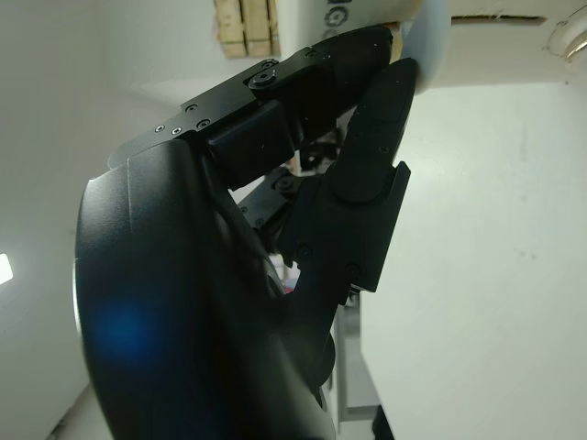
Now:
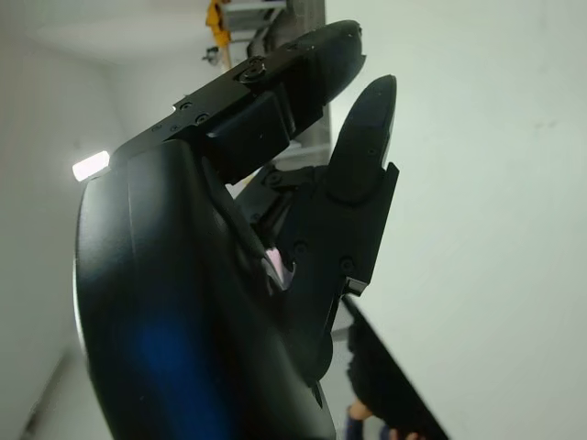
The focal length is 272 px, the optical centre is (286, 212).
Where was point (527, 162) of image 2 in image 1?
[508, 298]
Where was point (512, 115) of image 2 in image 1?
[494, 246]
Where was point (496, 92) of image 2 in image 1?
[481, 220]
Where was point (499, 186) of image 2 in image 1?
[485, 313]
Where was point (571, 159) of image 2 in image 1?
[546, 309]
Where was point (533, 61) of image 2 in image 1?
[511, 202]
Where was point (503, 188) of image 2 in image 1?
[489, 317]
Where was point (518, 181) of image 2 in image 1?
[501, 315]
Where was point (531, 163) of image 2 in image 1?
[511, 300]
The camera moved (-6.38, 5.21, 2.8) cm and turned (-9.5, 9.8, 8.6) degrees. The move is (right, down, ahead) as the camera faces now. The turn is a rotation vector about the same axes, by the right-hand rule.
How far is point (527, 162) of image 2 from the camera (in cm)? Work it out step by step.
In image 1: (508, 298)
Lens distortion: small
With the camera's turn undone = (508, 298) rotated by (9.5, -9.8, -8.6) degrees = (441, 218)
Disparity in x = 441 − 527 = -86 px
Pixels from centre = 441 − 286 = 155 px
Depth = (focal length × move right − pixels from centre × move ahead) ÷ disparity = (272 × (-6.38) − 155 × 2.8) ÷ (-86) = (-1735.36 − 434) ÷ (-86) = -2169.36 ÷ (-86) = 25.2 cm
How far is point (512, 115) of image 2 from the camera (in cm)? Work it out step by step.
In image 1: (494, 246)
Lens distortion: small
With the camera's turn undone = (494, 246) rotated by (9.5, -9.8, -8.6) degrees = (428, 175)
Disparity in x = 428 − 512 = -84 px
Pixels from centre = 428 − 286 = 142 px
Depth = (focal length × move right − pixels from centre × move ahead) ÷ disparity = (272 × (-6.38) − 142 × 2.8) ÷ (-84) = (-1735.36 − 397.6) ÷ (-84) = -2132.96 ÷ (-84) = 25.4 cm
